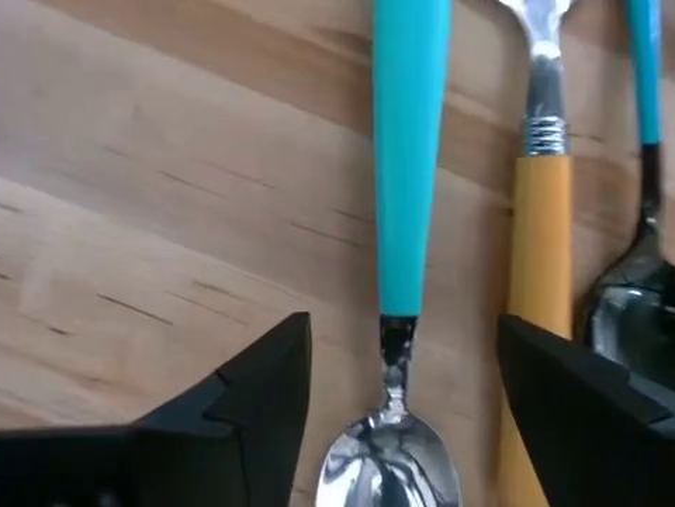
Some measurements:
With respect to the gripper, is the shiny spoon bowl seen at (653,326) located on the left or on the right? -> Right, judging by the image.
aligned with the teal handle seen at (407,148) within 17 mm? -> no
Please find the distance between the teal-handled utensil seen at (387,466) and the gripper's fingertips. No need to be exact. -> I'd put it at 4 cm.
